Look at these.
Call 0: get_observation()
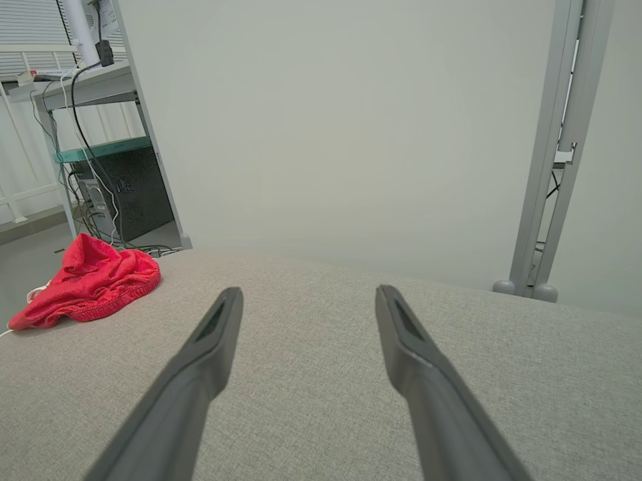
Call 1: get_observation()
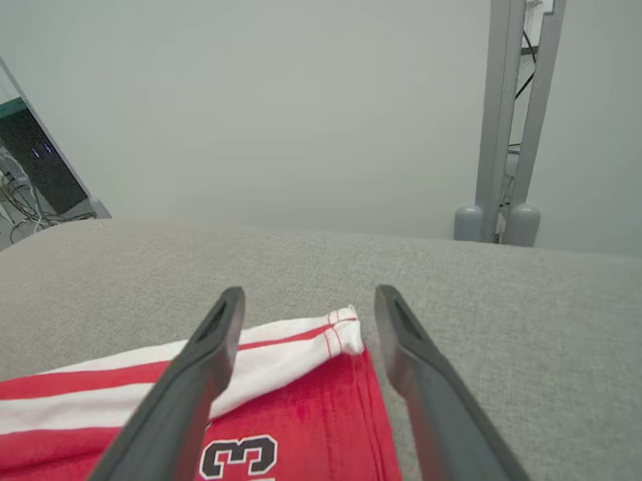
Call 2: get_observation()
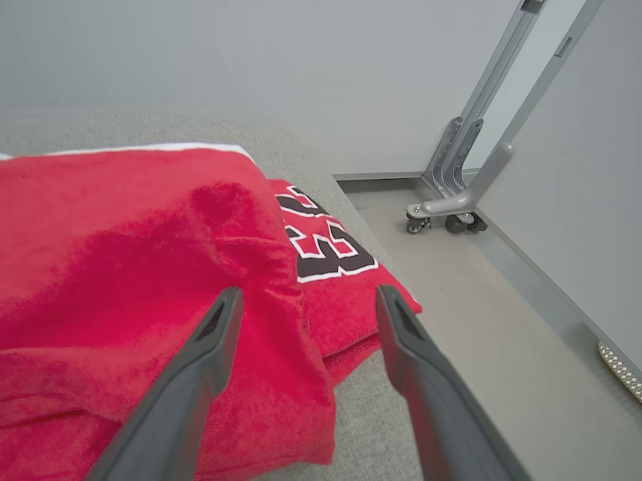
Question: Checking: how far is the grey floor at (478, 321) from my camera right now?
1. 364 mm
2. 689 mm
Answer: 2. 689 mm

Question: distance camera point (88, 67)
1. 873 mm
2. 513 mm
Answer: 2. 513 mm

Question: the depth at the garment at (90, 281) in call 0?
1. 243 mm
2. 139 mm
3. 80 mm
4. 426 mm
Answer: 4. 426 mm

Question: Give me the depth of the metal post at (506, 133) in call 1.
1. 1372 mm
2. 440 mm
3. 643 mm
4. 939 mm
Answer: 2. 440 mm

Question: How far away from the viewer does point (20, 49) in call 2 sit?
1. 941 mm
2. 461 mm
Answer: 2. 461 mm

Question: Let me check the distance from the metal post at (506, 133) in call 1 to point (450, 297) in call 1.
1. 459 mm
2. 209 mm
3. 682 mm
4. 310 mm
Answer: 4. 310 mm

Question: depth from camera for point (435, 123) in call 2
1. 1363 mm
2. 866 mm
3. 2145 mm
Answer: 2. 866 mm

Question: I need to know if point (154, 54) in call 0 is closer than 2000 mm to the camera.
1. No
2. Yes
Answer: 2. Yes

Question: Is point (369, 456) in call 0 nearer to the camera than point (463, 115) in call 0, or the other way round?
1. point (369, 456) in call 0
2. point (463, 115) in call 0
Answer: 1. point (369, 456) in call 0

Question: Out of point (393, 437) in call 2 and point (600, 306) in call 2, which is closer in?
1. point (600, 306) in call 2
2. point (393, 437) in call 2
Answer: 2. point (393, 437) in call 2

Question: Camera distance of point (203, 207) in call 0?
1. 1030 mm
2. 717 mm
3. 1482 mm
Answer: 1. 1030 mm

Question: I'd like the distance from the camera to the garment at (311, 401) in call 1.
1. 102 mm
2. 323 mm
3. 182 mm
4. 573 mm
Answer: 3. 182 mm

